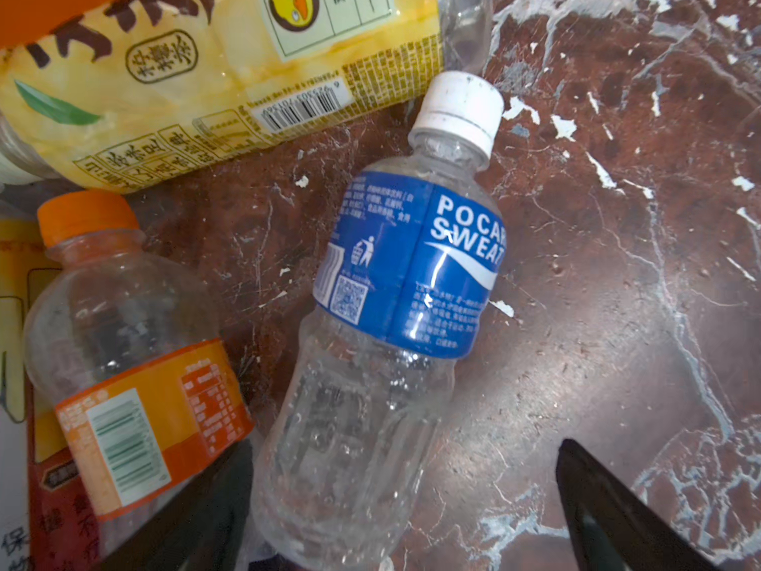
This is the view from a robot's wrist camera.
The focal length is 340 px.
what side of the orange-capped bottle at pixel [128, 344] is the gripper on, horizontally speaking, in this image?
right

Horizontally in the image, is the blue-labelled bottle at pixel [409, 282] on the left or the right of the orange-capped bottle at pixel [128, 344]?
right

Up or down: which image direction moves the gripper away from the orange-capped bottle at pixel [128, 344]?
down

